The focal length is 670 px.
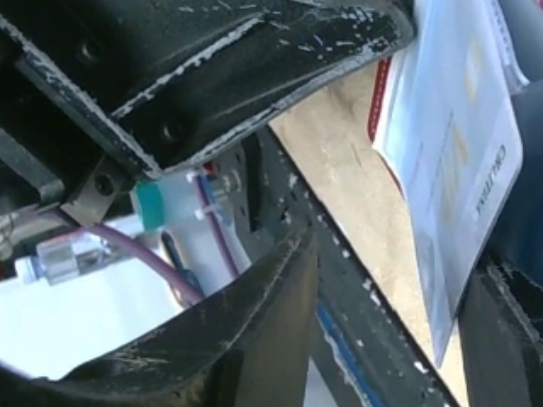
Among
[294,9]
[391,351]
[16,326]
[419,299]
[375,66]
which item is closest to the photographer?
[294,9]

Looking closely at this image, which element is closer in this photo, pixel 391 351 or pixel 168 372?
pixel 168 372

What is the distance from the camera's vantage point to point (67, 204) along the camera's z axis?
0.184 m

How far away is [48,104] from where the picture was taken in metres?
0.187

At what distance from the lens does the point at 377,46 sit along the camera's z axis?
0.529ft

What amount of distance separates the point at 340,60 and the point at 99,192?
0.243 ft

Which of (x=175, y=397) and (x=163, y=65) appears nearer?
(x=175, y=397)

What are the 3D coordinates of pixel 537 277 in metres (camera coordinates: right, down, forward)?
(0.052, 0.015, 0.125)

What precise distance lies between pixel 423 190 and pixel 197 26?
0.226 ft

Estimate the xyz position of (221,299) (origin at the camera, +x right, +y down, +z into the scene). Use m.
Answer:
(-0.007, 0.014, 0.105)

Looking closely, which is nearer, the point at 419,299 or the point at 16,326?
the point at 419,299

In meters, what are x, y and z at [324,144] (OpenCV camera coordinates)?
(0.022, -0.023, 0.266)

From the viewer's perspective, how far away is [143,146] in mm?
185

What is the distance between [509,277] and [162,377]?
61 millimetres

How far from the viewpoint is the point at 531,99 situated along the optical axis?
0.102 m

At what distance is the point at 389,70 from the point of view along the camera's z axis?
179 millimetres

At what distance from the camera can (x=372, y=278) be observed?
263 mm

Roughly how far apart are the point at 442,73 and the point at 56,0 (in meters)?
0.095

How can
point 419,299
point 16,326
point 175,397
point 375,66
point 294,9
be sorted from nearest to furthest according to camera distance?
point 175,397 < point 294,9 < point 375,66 < point 419,299 < point 16,326

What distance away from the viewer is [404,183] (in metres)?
0.180

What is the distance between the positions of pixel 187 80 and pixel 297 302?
83mm

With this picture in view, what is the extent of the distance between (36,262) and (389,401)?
2.309ft

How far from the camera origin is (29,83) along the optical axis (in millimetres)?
184
